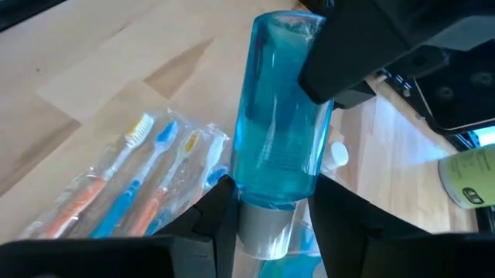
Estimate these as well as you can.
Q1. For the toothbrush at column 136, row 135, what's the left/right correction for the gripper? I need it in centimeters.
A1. left by 11.2 cm

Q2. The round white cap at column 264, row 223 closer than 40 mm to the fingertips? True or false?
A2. true

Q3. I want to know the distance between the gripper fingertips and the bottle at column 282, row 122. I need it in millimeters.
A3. 36 mm

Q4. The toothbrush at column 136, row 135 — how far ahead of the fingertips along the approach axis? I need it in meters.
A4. 0.111 m

